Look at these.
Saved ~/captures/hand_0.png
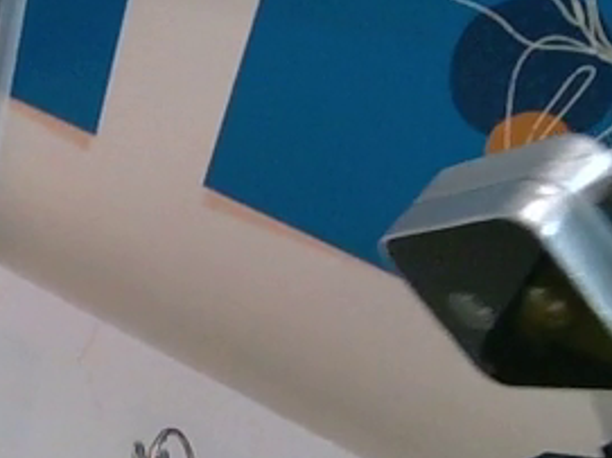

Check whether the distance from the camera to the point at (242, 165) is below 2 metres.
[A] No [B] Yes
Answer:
B
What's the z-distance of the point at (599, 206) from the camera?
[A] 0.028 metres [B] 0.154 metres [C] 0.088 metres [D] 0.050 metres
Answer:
B
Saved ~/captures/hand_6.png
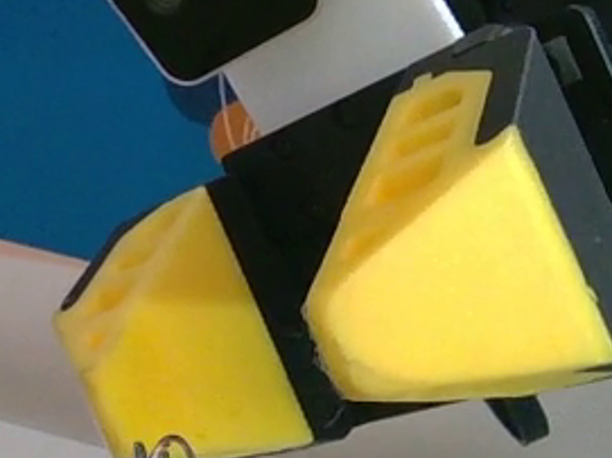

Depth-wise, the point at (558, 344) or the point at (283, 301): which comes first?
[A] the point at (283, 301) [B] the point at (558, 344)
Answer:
B
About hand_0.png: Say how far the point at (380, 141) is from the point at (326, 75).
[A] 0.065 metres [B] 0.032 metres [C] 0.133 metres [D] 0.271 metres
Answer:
A
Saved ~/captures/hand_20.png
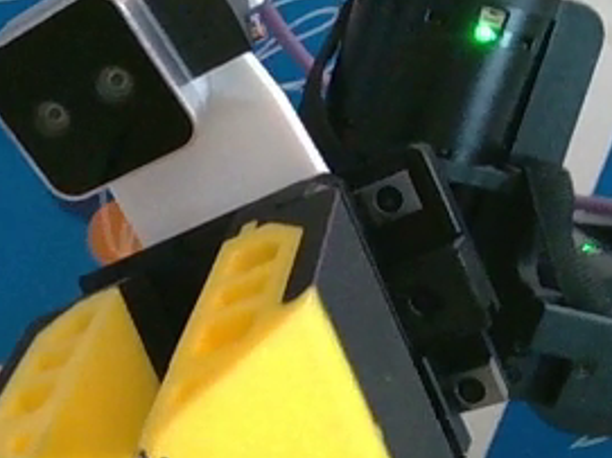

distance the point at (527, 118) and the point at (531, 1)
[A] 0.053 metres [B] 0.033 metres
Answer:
B
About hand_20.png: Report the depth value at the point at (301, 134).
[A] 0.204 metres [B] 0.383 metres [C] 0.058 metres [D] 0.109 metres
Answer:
A
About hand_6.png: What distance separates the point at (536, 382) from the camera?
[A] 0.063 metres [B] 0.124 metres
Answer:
B
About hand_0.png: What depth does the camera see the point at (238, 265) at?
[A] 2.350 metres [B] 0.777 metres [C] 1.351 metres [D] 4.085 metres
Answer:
B
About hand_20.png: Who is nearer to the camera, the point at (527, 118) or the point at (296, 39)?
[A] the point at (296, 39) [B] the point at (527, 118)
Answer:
B
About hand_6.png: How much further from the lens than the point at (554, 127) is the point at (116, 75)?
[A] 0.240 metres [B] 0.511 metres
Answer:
B
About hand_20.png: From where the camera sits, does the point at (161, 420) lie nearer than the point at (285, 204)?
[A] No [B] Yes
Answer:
B
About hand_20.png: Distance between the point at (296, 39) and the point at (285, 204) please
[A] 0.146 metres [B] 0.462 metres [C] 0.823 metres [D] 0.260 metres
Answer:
B
